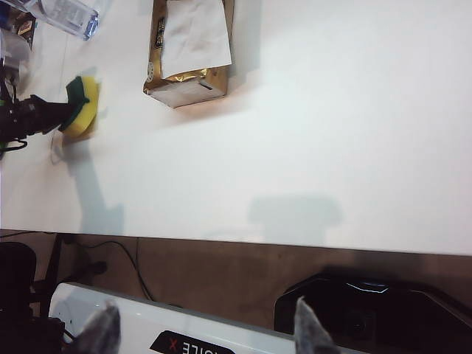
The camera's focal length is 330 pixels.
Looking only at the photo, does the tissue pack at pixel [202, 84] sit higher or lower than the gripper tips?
In the photo, the tissue pack at pixel [202, 84] appears higher than the gripper tips.

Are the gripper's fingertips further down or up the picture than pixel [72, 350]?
The gripper's fingertips are further up in the picture.

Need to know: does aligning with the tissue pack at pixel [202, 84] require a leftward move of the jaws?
yes

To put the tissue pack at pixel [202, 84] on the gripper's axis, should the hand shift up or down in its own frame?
In the gripper's frame, the vertical direction toward the tissue pack at pixel [202, 84] is down.

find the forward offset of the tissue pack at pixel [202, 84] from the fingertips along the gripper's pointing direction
The forward distance from the fingertips along the gripper's pointing direction to the tissue pack at pixel [202, 84] is 322 mm.

